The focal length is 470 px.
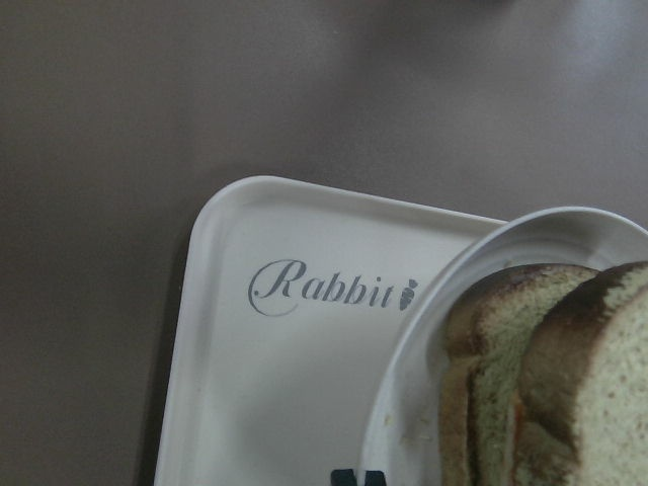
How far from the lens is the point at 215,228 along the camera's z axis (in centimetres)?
21.5

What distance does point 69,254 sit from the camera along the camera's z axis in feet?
0.648

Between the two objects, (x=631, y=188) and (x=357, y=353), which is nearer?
(x=357, y=353)

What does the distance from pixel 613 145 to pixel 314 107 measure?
20.8 centimetres

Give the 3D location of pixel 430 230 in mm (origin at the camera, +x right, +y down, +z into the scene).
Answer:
(58, -8, 254)

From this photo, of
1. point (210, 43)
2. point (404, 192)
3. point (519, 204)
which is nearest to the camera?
point (210, 43)

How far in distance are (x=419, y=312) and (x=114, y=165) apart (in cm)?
14.5

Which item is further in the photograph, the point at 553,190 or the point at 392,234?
the point at 553,190

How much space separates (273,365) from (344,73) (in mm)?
155

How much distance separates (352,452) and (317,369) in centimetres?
4.4

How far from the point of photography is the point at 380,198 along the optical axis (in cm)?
24.1

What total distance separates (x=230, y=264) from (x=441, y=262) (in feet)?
0.371

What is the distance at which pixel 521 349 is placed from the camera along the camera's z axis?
0.510 feet

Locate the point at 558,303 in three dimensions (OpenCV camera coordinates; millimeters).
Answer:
(72, 18, 144)

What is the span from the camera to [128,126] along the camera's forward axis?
211 millimetres

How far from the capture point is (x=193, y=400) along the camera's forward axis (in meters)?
0.205

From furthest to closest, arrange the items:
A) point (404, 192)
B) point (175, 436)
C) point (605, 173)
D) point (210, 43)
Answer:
point (605, 173) → point (404, 192) → point (210, 43) → point (175, 436)

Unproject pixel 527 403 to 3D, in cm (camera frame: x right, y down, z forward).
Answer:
(6.0, 4.7, 13.8)

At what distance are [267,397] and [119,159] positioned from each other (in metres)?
0.126

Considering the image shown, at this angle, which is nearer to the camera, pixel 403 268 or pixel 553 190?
pixel 403 268

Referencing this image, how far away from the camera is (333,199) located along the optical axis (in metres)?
0.234

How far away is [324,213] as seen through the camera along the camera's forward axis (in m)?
0.235

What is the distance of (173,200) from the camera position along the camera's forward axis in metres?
0.214
